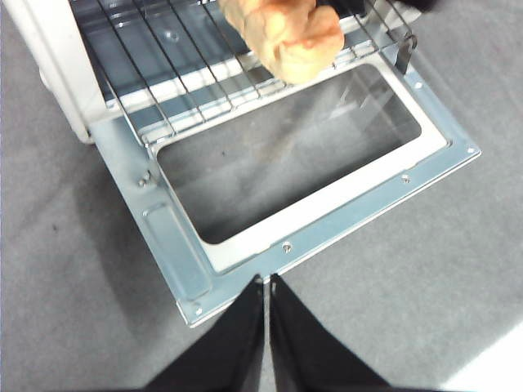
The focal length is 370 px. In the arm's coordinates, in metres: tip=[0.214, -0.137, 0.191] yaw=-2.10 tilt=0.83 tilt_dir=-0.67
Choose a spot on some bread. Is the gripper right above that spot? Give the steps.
Bread: at (286, 37)
Spot straight below the gripper: (234, 329)
Offset right in the image ≈ 0.020 m
Offset up in the image ≈ 0.176 m
Image right, in the arm's axes = (cos(yaw), sin(yaw)) = (cos(-2.10), sin(-2.10)) = (-0.505, -0.863)
Image up, in the arm's axes = (-sin(yaw), cos(yaw)) = (0.863, -0.505)
Move = offset right · image right + offset up · image up = 0.020 · (-0.505, -0.863) + 0.176 · (0.863, -0.505) = (0.142, -0.106) m
Goal = tip + move = (0.214, -0.137) + (0.142, -0.106) = (0.356, -0.243) m
Length of the move = √(0.142² + (-0.106)²) = 0.177 m
Lined up (within 0.02 m)? 0.177 ≥ 0.02, so no
